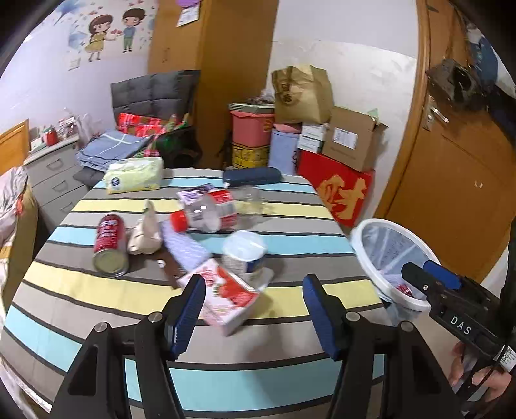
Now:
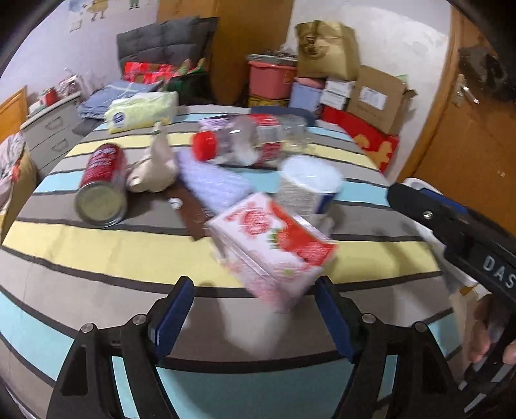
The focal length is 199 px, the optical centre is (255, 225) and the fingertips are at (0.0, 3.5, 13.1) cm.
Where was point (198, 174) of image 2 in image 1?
[175, 243]
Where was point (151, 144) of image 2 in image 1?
[142, 222]
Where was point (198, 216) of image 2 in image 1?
[176, 273]
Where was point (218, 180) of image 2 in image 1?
[187, 249]
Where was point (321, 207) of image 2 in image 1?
[248, 269]
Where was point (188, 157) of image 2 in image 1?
[168, 229]
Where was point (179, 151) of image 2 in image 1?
[162, 222]
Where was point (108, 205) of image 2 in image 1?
[115, 262]
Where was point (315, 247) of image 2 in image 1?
[243, 295]
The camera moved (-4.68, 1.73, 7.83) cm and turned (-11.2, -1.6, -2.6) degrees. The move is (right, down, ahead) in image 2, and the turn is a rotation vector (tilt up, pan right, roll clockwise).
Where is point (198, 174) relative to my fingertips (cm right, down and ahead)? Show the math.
In image 1: (175, 243)
Lens distortion: too large to triangulate
Depth by eye ≈ 16.9 cm
Right of the camera ≈ -5.1 cm
Down from the camera ≈ -4.6 cm
Offset = (right, down, depth) − fingertips = (-5.1, -4.6, 16.9) − (0.0, 3.5, 13.1) = (-5.1, -8.1, 3.8) cm
Between the fingers? no
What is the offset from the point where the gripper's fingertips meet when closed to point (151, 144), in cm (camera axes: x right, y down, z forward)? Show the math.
In image 1: (142, 222)
Lens distortion: too large to triangulate
Depth by eye ≈ 15.2 cm
Right of the camera ≈ -9.5 cm
Down from the camera ≈ -7.4 cm
Offset = (right, down, depth) − fingertips = (-9.5, -7.4, 15.2) − (0.0, 3.5, 13.1) = (-9.5, -10.9, 2.1) cm
Between the fingers? no
